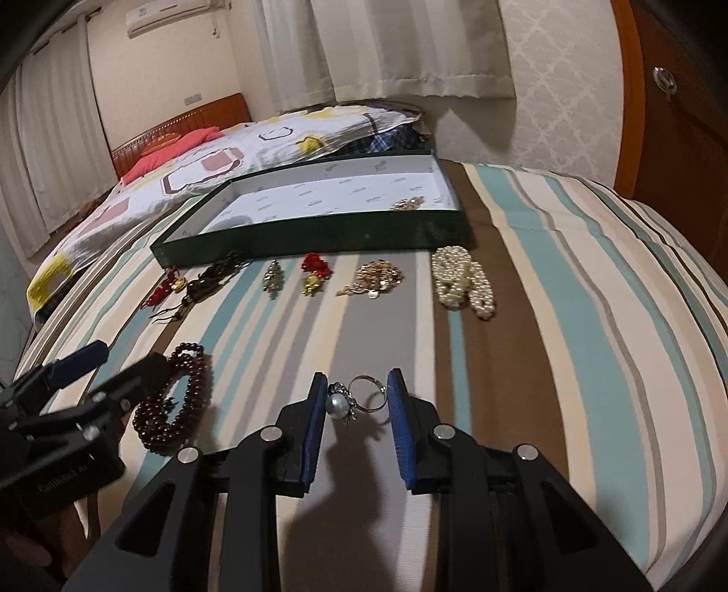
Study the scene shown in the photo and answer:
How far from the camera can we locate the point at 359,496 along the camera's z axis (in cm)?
10.1

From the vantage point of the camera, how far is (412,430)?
7.5 centimetres

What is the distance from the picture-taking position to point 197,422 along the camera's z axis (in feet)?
0.44

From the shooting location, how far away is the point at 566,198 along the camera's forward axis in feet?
0.90

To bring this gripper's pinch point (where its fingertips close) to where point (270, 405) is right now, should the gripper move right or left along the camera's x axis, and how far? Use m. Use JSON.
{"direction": "left", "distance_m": 0.047}

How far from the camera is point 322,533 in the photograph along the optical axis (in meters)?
0.09

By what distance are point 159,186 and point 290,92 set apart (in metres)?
1.02

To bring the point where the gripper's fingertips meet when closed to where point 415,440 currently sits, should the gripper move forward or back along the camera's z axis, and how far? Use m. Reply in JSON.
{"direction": "back", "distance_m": 0.058}

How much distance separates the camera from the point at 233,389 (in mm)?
150

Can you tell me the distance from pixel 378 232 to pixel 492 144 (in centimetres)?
81.7

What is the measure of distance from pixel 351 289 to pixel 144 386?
0.475ft

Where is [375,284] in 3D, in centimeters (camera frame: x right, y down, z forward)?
(1.4, -1.9, 19.4)

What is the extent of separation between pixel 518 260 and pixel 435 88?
88.9 centimetres

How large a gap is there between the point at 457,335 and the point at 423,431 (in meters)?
0.09

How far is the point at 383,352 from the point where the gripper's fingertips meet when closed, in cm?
3.2

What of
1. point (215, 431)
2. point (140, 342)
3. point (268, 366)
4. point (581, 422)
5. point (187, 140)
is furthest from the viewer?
point (187, 140)

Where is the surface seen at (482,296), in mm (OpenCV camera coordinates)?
(79, -10, 161)

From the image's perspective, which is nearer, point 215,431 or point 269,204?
point 215,431

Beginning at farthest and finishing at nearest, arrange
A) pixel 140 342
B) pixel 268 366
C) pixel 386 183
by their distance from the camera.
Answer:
pixel 386 183 > pixel 140 342 > pixel 268 366

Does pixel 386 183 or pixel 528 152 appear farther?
pixel 528 152

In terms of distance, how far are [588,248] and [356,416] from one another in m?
0.26

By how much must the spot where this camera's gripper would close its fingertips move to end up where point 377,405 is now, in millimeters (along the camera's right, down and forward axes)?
(10, 9, 3)

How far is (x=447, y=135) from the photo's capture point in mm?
825

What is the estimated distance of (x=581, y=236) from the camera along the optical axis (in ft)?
0.69

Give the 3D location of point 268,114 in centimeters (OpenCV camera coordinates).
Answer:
(-75.5, -171.2, 188.2)

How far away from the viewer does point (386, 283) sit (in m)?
0.19

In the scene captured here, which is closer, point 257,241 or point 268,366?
point 268,366
